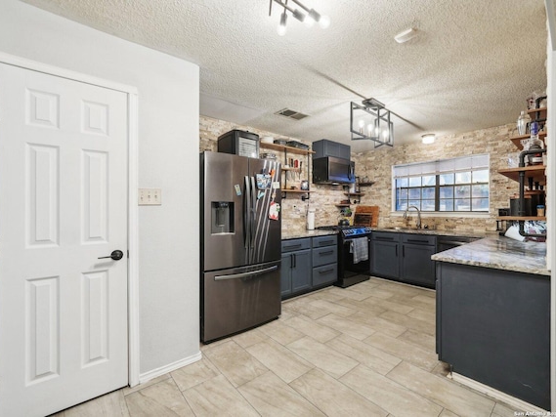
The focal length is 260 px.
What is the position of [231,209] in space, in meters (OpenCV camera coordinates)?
(-0.48, 0.01, 2.68)

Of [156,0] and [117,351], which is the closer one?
[156,0]

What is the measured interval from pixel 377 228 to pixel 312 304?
2.42 meters

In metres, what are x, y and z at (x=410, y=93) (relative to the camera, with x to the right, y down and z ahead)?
(1.49, -1.29, 2.86)

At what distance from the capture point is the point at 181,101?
2.22 m

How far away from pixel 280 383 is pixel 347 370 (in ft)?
1.79

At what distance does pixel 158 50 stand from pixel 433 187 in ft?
15.7

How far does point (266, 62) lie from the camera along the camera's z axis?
2289 mm

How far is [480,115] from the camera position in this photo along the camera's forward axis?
350 cm

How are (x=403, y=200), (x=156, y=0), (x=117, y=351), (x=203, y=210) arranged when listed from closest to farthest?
1. (x=156, y=0)
2. (x=117, y=351)
3. (x=203, y=210)
4. (x=403, y=200)

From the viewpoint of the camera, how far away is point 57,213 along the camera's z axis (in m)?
1.72

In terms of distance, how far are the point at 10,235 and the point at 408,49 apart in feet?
10.0

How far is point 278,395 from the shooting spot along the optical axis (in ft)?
5.94

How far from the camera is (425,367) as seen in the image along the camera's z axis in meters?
2.07

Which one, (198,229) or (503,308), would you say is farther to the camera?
(198,229)

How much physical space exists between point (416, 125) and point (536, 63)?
1.74m

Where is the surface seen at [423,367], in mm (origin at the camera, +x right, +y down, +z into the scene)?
(1178, 1286, 2068)

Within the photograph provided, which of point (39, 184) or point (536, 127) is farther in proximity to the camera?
point (536, 127)

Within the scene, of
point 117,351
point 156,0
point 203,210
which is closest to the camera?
point 156,0

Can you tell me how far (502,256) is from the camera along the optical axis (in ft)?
6.30

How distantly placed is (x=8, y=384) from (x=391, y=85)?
12.4 ft

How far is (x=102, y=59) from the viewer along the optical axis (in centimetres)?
188

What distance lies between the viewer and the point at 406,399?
1725mm
